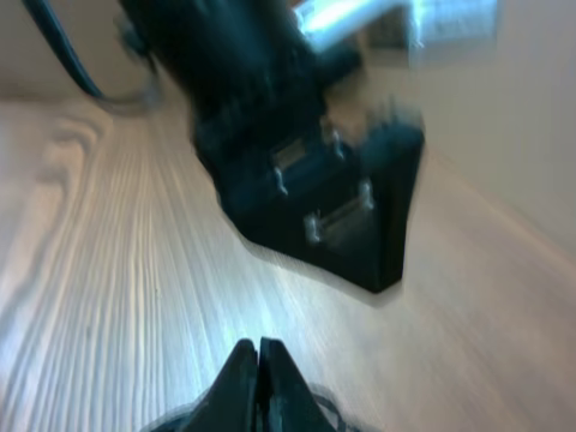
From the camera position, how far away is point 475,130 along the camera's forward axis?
25.00 inches

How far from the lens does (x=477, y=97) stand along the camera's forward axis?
0.627 meters

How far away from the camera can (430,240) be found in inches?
19.65

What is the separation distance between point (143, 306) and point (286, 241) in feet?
0.905

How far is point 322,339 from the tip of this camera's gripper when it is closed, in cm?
27.3

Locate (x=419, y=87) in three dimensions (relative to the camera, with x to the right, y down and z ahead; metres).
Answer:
(0.246, -0.243, 0.746)

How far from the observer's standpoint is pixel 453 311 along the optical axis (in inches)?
15.92

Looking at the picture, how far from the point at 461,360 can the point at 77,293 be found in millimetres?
360

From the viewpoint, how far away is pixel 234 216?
11.8 centimetres

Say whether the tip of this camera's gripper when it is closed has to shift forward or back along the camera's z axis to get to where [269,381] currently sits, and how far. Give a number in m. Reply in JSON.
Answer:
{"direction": "back", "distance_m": 0.023}

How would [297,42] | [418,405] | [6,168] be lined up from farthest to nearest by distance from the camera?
[6,168] → [418,405] → [297,42]

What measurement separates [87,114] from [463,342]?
0.691 meters

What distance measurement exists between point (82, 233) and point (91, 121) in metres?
0.325

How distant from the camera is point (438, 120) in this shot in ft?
2.323

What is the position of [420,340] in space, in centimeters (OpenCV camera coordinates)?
(12.2, 11.5, 36.9)

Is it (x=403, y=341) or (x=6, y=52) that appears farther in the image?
(x=6, y=52)

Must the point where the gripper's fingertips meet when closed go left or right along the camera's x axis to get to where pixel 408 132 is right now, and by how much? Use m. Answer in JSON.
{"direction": "right", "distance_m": 0.043}

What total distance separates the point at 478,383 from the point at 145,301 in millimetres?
303

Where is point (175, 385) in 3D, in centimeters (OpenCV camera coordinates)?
(-8.8, 13.3, 29.9)

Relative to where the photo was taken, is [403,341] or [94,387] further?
[403,341]

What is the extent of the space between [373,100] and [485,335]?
2.064 feet

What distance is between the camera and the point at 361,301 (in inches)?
15.69

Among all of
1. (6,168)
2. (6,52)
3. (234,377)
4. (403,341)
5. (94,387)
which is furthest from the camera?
(6,52)

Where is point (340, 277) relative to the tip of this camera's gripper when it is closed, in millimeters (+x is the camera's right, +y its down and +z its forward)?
(26, -11, 57)

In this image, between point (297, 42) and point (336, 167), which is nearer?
point (336, 167)

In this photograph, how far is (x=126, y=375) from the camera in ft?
0.986

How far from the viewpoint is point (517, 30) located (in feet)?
1.812
